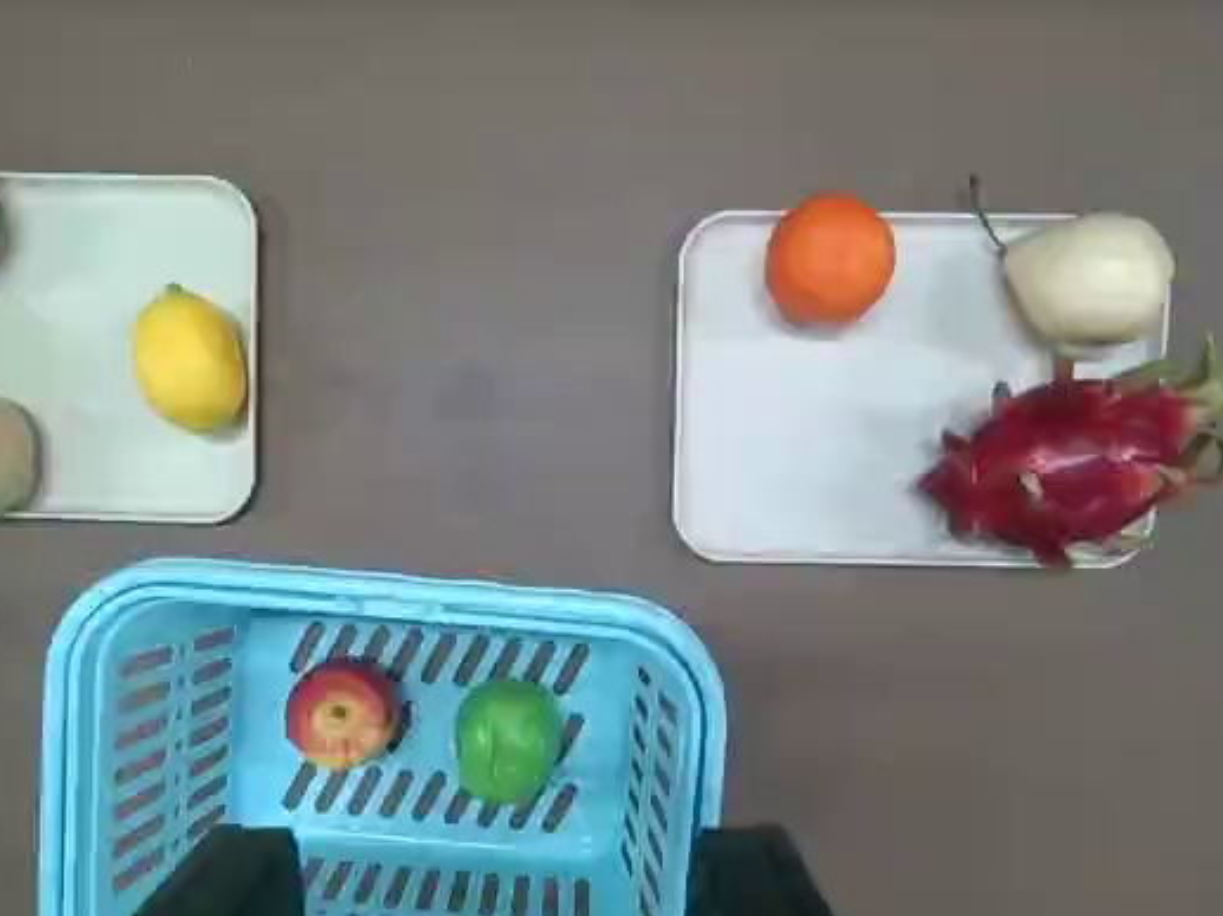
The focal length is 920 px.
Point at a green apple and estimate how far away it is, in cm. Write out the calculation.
Location: (507, 732)
Edge pixels: (509, 680), (509, 803)
Size in the image = 803 - 680 = 123 px
Real size: about 7.2 cm
Distance = focal length * real size / size in the image = 920 * 7.2 / 123 = 53.9 cm
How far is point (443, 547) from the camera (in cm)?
59.8
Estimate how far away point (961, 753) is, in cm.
59.9
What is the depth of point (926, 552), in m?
0.59
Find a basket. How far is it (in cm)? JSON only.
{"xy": [107, 760], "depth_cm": 45.4}
